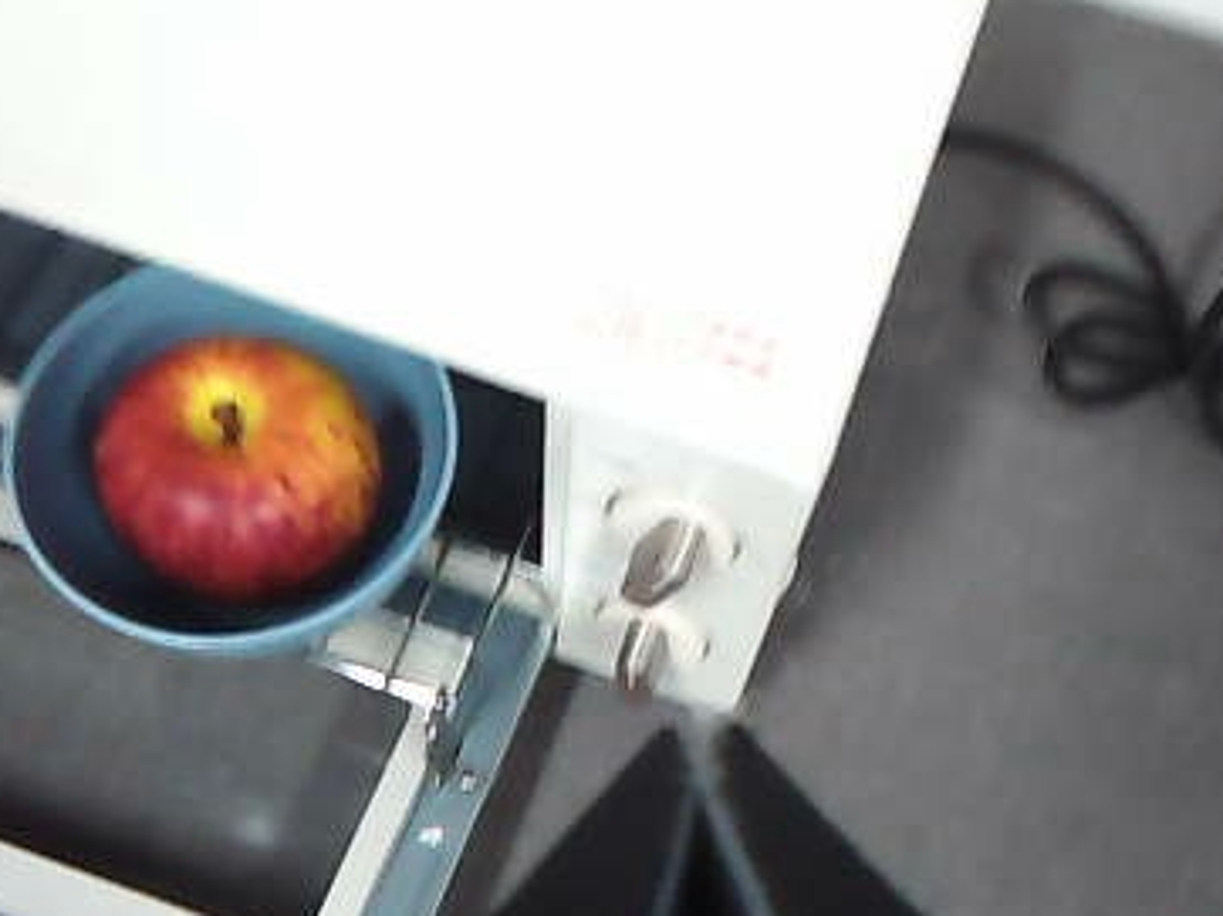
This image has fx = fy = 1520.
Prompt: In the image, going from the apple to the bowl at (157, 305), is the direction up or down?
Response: up

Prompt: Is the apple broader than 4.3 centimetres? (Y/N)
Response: Y

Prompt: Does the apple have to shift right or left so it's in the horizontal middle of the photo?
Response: right

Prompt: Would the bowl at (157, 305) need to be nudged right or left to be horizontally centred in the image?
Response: right

